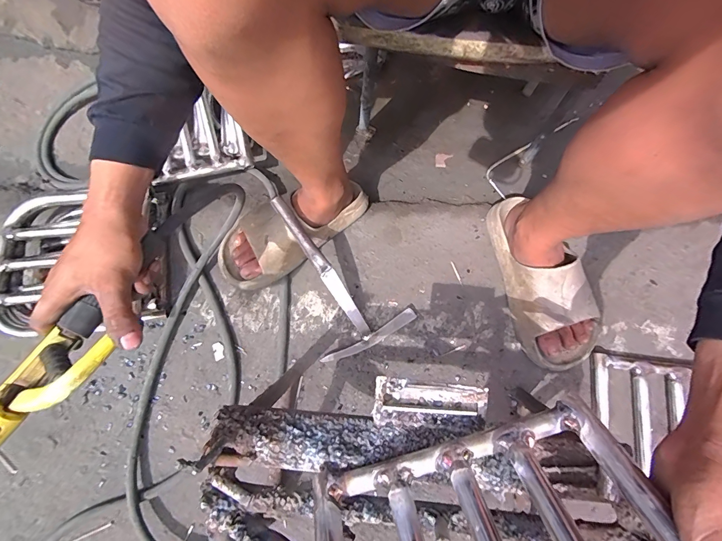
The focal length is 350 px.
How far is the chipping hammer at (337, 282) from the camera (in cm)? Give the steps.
Opposite edges: (279, 196), (330, 362)
Actual size across the line of sight ~ 28.1 cm
Size in the image = sqrt((330 - 279)**2 + (362 - 196)**2) = 174 px
Depth = focal length * actual size / size in the image = 350 * 28.1 / 174 = 56.5 cm
